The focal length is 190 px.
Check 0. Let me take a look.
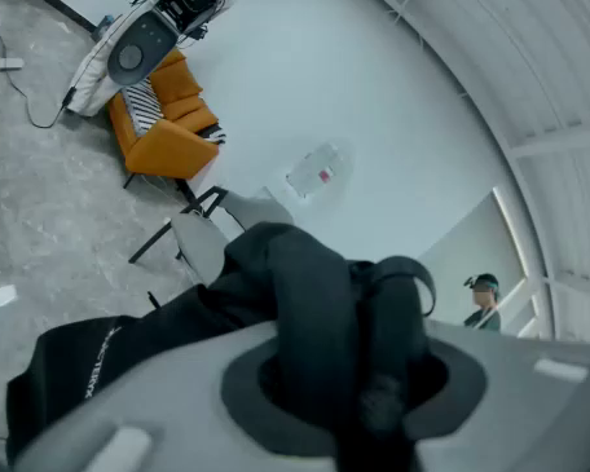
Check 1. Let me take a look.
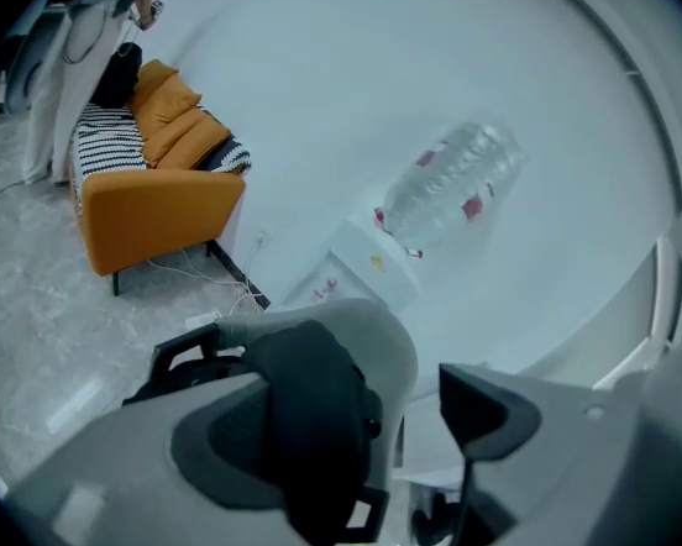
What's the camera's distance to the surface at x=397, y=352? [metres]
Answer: 0.43
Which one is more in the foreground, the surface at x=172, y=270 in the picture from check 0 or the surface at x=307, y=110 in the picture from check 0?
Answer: surface at x=172, y=270 in the picture from check 0
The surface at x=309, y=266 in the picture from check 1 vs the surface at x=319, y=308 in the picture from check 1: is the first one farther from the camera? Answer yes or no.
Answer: Yes
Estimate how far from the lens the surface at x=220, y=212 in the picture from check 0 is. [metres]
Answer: 1.82
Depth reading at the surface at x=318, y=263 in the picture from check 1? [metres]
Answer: 0.57
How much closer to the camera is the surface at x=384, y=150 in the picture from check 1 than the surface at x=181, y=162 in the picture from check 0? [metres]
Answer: 0.79
